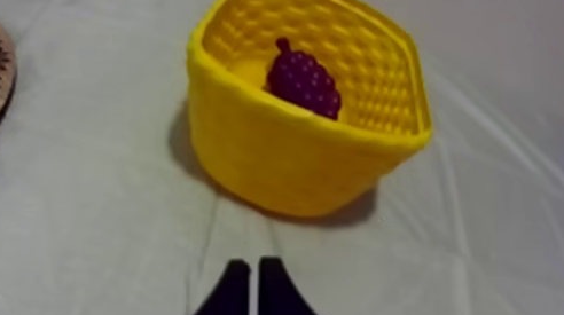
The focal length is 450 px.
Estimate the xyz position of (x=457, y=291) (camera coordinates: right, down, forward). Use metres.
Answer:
(0.151, 0.114, 0.348)

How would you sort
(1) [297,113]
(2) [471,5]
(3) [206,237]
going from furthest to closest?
(2) [471,5] > (3) [206,237] > (1) [297,113]

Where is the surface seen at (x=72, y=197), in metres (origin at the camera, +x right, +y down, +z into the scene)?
(-0.146, 0.027, 0.287)

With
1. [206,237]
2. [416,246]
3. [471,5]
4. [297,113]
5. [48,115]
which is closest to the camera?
[297,113]

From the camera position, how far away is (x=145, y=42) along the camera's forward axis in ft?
1.413

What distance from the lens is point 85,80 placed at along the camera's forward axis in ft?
1.205

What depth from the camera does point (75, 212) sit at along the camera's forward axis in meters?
0.280

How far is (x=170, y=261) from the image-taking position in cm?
28.2

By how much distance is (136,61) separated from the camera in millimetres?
408

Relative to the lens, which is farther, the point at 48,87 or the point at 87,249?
the point at 48,87

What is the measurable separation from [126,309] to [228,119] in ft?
0.440

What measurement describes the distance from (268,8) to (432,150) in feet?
0.758

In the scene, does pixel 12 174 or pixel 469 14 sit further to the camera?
pixel 469 14

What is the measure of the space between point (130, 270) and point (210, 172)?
9.7cm

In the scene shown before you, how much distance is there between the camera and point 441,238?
0.383 m

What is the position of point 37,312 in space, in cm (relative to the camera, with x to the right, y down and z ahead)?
(-14.6, 9.2, 22.5)

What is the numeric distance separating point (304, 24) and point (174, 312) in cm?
30.7

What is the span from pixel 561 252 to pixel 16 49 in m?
0.622

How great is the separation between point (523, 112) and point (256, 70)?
0.453 meters

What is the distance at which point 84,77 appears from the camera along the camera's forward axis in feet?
1.212

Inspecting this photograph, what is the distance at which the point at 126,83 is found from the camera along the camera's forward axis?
382mm

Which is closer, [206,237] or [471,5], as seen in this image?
[206,237]

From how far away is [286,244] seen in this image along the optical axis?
1.062 ft
